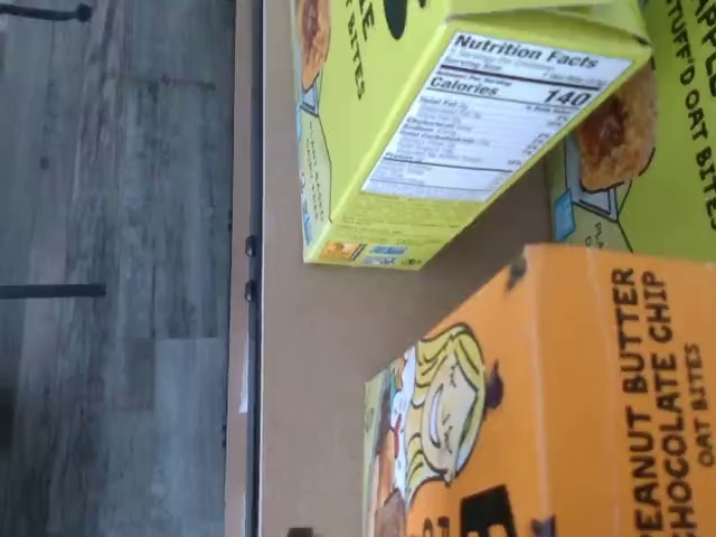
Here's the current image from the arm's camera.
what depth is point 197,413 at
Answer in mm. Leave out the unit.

931

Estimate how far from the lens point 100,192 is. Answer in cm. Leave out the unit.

100.7

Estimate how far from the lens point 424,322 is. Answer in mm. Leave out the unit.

271

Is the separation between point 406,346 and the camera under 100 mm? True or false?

false

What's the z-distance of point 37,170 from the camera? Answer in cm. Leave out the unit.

100.2

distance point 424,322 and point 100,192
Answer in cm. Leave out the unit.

85.9

